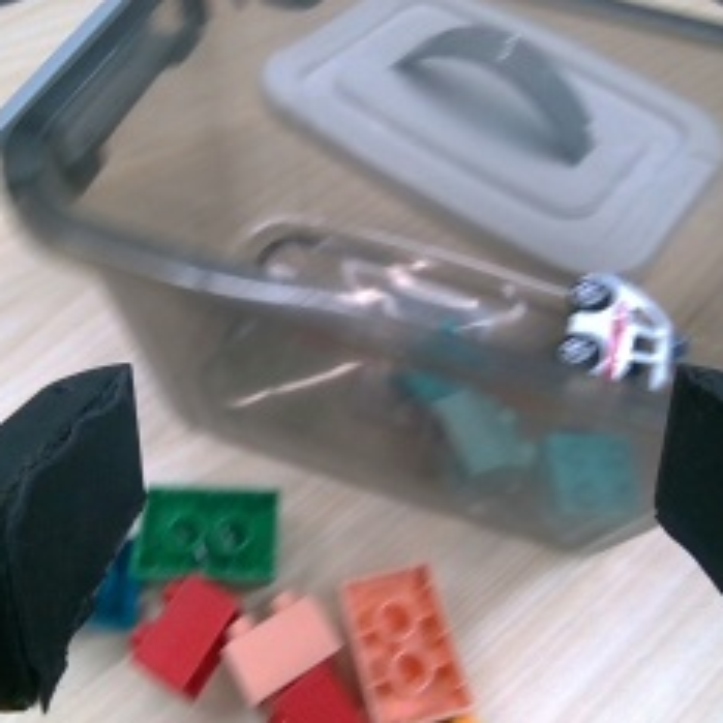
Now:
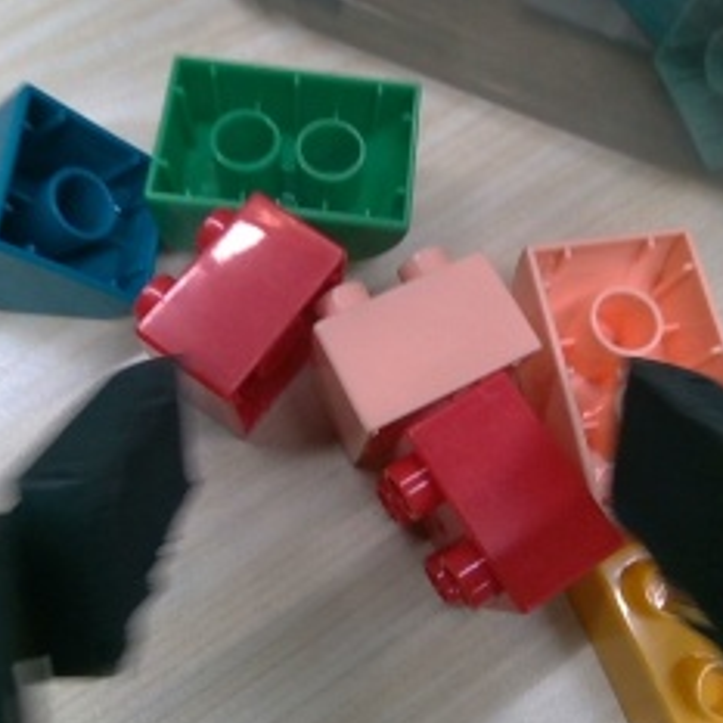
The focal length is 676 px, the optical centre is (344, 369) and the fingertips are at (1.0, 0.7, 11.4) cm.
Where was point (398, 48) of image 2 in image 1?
[272, 445]
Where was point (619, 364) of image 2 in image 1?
[394, 643]
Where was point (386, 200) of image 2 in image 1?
[264, 559]
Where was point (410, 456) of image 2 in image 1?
[279, 713]
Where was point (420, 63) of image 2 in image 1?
[285, 454]
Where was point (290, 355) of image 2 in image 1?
[211, 661]
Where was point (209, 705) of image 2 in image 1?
out of view
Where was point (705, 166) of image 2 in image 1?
[453, 506]
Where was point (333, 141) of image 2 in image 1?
[233, 528]
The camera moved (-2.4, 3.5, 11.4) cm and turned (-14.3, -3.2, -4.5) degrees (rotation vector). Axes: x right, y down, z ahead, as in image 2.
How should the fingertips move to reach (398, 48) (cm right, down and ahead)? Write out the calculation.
In image 1: (272, 445)
Lens distortion: small
With the camera's turn undone = (272, 445) rotated by (14.3, 3.2, 4.5) degrees = (311, 271)
Disparity in y = 271 - 48 = 223 px
Pixels from centre = 271 - 369 = -98 px
Depth = (focal length * move down - pixels from centre * move ahead) / disparity = (676 * 3.5 - (-98) * 11.4) / 223 = (2366 - (-1117.2)) / 223 = 3483.2 / 223 = 15.6 cm
Right of the camera = (x - centre x) * depth / focal length = (398 - 344) * 15.6 / 676 = 1.2 cm
Down from the camera = (y - centre y) * depth / focal length = (48 - 369) * 15.6 / 676 = -7.4 cm
From the fingertips = (right, down, depth) - fingertips = (1.2, -7.4, 15.6) - (1.0, 0.7, 11.4) = (0.2, -8.1, 4.2) cm
Would closing now pinch that exact spot? no
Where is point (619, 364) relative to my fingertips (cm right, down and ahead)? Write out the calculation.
In image 1: (394, 643)
Lens distortion: small
With the camera's turn undone = (394, 643) rotated by (14.3, 3.2, 4.5) degrees = (414, 466)
Disparity in x = 414 - 619 = -205 px
Pixels from centre = 414 - 344 = 70 px
Depth = (focal length * move right - pixels from centre * move ahead) / disparity = (676 * (-2.4) - 70 * 11.4) / (-205) = (-1622.4 - 798) / (-205) = -2420.4 / (-205) = 11.8 cm
Right of the camera = (x - centre x) * depth / focal length = (619 - 344) * 11.8 / 676 = 4.8 cm
Down from the camera = (y - centre y) * depth / focal length = (364 - 369) * 11.8 / 676 = -0.1 cm
From the fingertips = (right, down, depth) - fingertips = (4.8, -0.1, 11.8) - (1.0, 0.7, 11.4) = (3.8, -0.8, 0.4) cm
Would closing now pinch that exact spot? maybe
